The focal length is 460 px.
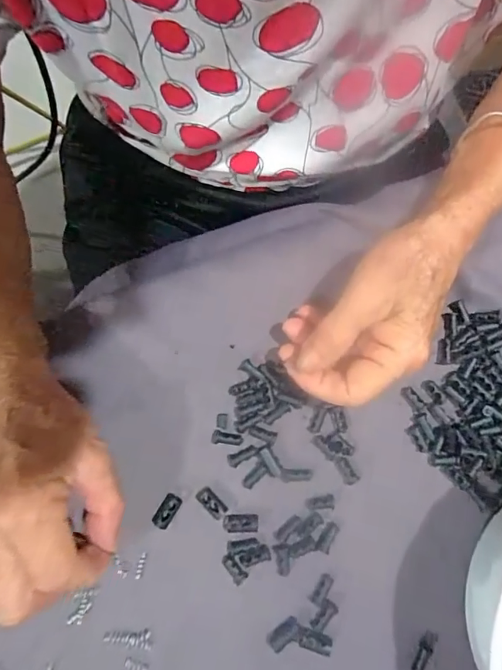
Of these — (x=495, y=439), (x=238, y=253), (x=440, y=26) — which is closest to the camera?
(x=440, y=26)

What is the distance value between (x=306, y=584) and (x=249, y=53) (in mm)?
304

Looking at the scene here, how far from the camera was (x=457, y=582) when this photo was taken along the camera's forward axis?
0.275 metres

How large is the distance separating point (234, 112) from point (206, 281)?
0.368 ft

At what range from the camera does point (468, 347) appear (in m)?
0.284

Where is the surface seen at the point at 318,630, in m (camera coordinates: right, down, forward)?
(0.042, 0.168, 0.281)

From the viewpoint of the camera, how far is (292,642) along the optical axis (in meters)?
0.280

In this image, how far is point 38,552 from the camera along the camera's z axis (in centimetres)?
24.1

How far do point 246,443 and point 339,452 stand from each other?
2.30 inches

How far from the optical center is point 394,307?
0.234 metres

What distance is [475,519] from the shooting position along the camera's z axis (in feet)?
0.913

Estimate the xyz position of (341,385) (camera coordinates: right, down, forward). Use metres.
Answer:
(0.051, 0.026, 0.252)

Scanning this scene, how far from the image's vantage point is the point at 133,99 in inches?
11.08

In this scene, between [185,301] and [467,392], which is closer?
[467,392]

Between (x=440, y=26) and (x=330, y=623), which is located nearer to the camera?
(x=440, y=26)

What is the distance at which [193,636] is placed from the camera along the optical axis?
0.290 metres

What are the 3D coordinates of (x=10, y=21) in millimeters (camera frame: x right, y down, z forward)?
(-119, -158, 228)

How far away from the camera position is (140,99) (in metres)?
0.280

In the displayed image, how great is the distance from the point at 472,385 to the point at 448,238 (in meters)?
0.103

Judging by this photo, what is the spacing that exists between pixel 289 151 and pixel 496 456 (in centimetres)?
25.1

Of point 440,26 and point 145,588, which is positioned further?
point 145,588

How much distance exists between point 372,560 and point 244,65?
29.8cm

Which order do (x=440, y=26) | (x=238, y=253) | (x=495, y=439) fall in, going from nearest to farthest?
(x=440, y=26), (x=495, y=439), (x=238, y=253)
